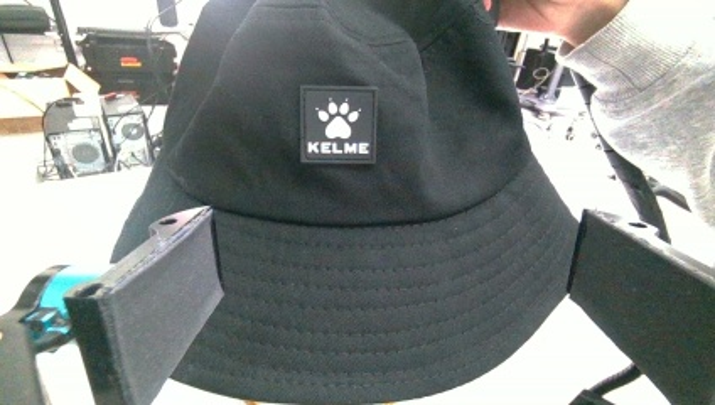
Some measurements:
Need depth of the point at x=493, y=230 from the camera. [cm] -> around 17.5 centimetres
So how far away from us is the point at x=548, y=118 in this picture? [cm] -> around 329.9 centimetres
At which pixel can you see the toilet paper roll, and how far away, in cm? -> no toilet paper roll in view
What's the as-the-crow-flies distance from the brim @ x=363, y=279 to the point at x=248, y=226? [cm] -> around 5.3 centimetres
